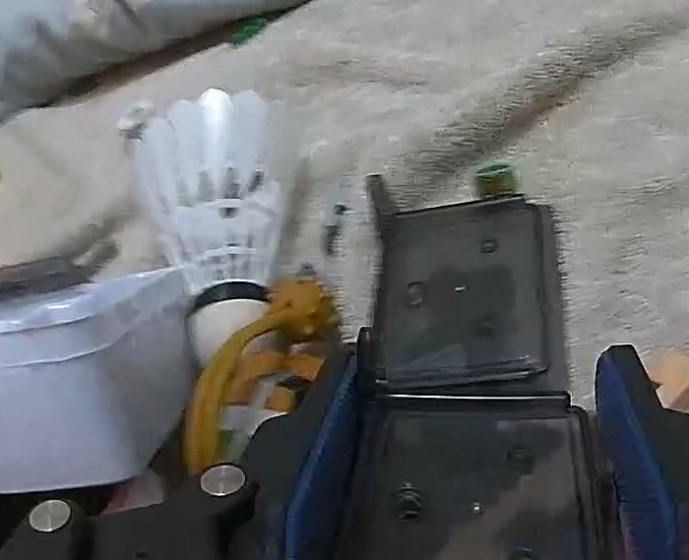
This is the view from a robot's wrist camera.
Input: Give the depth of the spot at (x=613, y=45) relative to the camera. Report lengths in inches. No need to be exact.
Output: 7 inches, roughly.
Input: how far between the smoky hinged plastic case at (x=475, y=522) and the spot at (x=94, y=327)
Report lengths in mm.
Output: Around 84 millimetres, point to point.
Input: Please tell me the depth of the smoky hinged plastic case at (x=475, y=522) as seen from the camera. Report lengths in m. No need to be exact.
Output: Its depth is about 0.10 metres.
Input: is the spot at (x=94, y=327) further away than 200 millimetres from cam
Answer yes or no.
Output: No
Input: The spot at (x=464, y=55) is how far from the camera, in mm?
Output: Roughly 218 millimetres.
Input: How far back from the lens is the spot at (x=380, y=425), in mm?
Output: 127 millimetres.
